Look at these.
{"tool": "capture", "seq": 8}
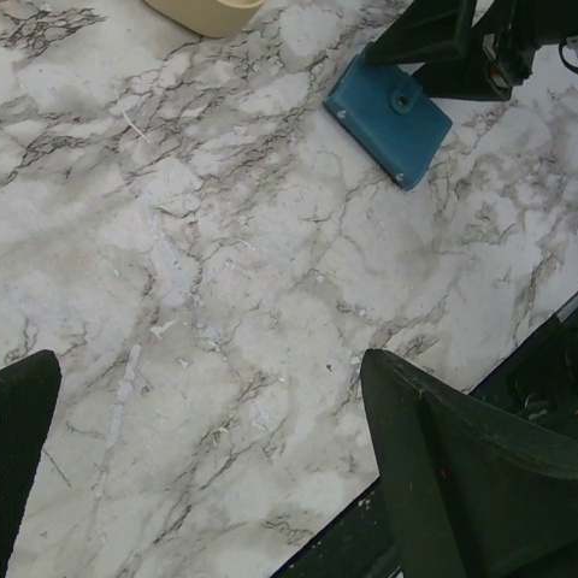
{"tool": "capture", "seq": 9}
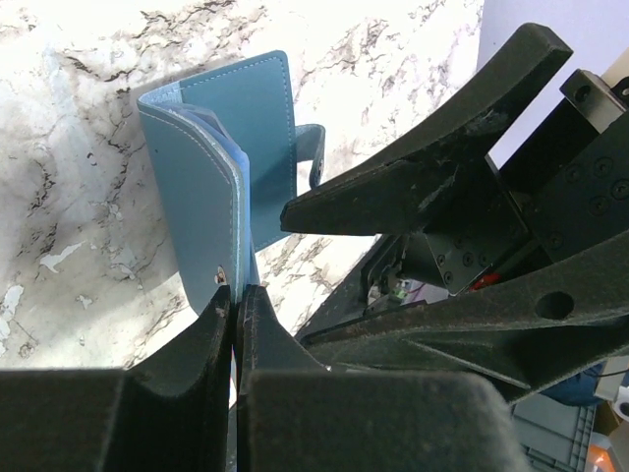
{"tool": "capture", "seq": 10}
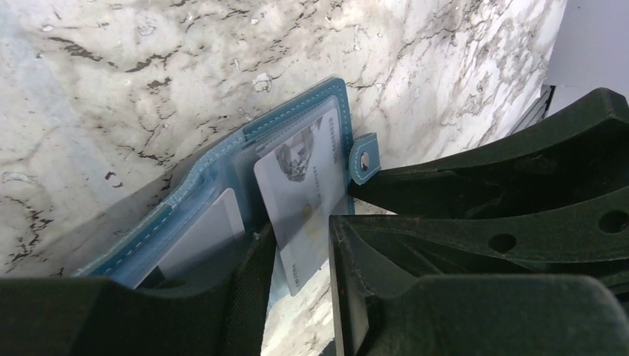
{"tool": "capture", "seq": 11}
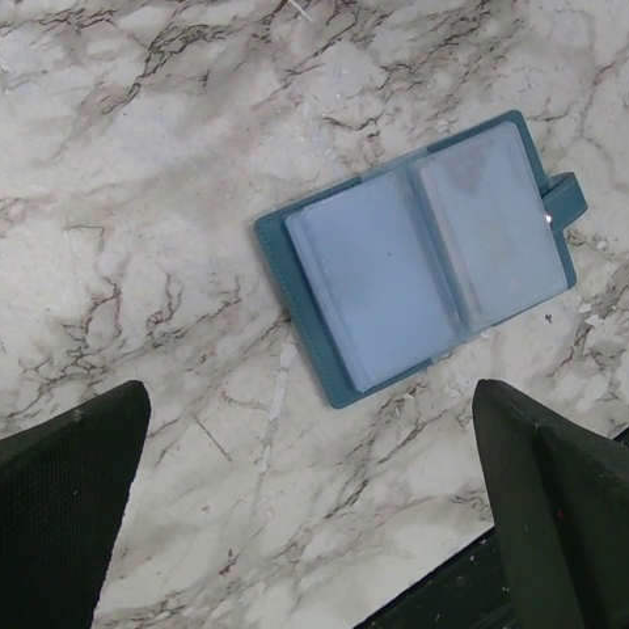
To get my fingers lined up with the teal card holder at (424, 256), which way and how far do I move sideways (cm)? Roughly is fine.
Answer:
right 5 centimeters
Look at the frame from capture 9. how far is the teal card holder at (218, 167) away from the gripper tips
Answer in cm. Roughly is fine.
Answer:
5 centimeters
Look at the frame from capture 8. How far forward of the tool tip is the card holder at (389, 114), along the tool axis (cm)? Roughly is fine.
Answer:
31 centimeters
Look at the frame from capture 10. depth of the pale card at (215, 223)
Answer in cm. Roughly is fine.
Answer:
11 centimeters
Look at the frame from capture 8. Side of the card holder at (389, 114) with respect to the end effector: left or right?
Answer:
right
